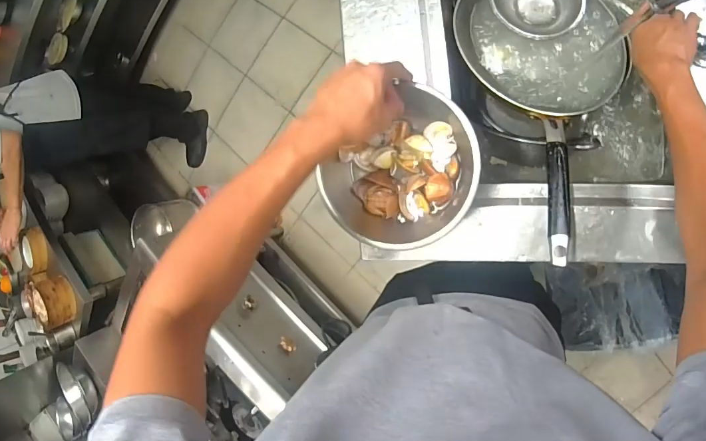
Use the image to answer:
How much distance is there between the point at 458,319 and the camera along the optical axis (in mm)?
453

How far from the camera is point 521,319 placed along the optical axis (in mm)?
532

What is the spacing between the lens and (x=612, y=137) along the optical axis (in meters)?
0.592

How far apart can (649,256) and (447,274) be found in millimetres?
721

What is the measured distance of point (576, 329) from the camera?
0.833 meters

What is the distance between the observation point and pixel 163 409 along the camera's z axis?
0.232 meters

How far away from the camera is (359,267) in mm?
1618

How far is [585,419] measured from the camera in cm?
26.7

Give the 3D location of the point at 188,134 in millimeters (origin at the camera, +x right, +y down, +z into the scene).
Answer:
(-789, -427, 1833)

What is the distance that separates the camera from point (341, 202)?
0.578 m

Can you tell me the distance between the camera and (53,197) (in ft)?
5.107

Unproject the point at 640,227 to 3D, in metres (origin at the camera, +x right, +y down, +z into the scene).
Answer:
(0.386, -0.003, 0.457)

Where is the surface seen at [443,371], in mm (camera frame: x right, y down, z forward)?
(84, 140, 358)
